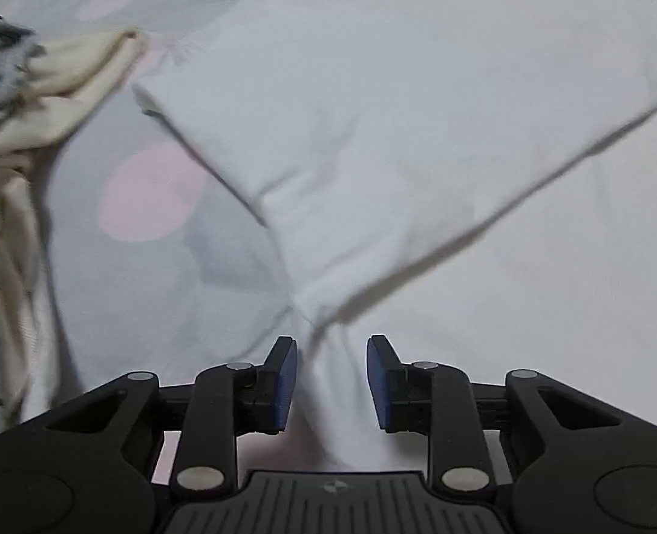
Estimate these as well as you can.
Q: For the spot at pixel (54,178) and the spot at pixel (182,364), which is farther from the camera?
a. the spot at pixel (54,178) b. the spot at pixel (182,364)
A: a
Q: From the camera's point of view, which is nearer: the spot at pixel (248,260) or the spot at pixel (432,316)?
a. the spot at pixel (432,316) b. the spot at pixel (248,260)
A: a
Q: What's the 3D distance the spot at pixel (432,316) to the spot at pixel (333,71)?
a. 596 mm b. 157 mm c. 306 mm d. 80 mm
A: b
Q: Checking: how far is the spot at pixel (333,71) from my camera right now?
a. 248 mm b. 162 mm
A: a
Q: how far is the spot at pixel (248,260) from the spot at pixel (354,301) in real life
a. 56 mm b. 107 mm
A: a
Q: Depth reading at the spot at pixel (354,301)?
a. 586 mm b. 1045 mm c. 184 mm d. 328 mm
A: c
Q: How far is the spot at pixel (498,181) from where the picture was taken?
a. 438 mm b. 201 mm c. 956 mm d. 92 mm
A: b
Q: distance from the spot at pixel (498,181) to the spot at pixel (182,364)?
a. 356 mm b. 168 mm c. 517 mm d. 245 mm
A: b
